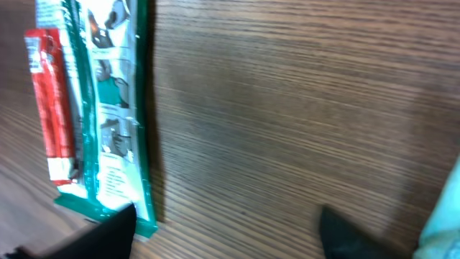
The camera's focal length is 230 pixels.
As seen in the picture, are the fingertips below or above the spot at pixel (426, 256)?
Above
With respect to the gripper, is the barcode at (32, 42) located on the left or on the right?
Left
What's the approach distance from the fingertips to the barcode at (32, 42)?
153 mm
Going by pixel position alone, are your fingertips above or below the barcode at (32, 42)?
Below
